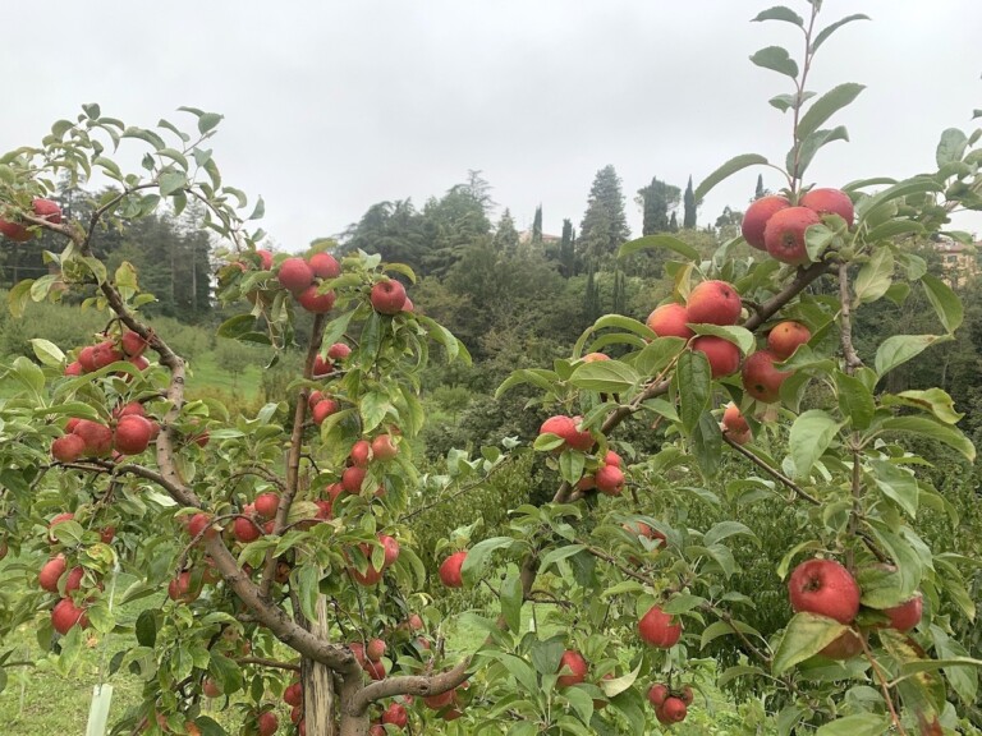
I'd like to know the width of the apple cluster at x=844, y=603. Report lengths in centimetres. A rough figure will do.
roughly 13cm

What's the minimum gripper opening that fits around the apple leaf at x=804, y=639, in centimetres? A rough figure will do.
roughly 4cm

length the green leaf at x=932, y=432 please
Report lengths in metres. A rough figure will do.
roughly 0.09m

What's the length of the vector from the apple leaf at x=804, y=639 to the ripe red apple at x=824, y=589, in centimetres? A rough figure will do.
roughly 6cm

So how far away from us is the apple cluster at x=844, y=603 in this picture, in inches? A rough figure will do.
roughly 33in

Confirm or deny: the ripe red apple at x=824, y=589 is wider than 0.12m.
no

